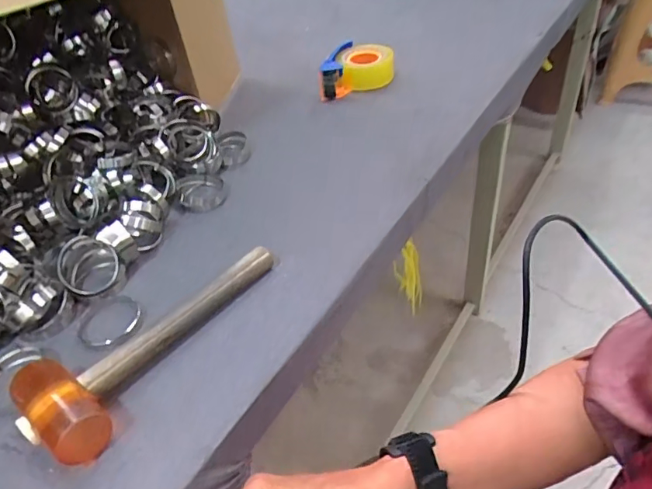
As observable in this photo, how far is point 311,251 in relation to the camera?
1191 mm

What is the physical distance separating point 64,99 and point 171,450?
56.4 cm

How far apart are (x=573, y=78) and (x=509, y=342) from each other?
111.3 cm

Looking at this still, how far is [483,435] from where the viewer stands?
36.3 centimetres

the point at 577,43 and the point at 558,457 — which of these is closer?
the point at 558,457

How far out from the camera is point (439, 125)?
1.198 metres

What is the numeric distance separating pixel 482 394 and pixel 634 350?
3.110 feet

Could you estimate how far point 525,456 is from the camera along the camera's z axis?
36.7 centimetres

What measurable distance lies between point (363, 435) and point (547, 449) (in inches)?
34.92

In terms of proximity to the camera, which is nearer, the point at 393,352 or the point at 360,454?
the point at 360,454

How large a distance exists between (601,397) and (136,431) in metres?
0.402

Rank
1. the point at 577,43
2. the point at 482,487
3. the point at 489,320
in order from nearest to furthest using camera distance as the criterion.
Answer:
the point at 482,487 → the point at 489,320 → the point at 577,43

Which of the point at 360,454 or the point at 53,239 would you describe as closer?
the point at 53,239

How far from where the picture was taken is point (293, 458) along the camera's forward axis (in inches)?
45.44

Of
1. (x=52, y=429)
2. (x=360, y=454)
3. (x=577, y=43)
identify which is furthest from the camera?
(x=577, y=43)

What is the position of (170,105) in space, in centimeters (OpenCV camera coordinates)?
(-26.6, -23.8, 83.9)

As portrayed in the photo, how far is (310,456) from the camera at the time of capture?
1.164 meters

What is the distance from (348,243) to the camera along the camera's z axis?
1.211m

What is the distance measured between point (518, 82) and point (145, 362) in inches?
34.59

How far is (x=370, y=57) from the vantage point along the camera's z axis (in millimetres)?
1016

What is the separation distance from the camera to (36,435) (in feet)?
1.440

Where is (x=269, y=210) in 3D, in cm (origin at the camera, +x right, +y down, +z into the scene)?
(-11.9, -7.2, 104.1)

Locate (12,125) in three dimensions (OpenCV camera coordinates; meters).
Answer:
(-0.441, -0.167, 0.691)
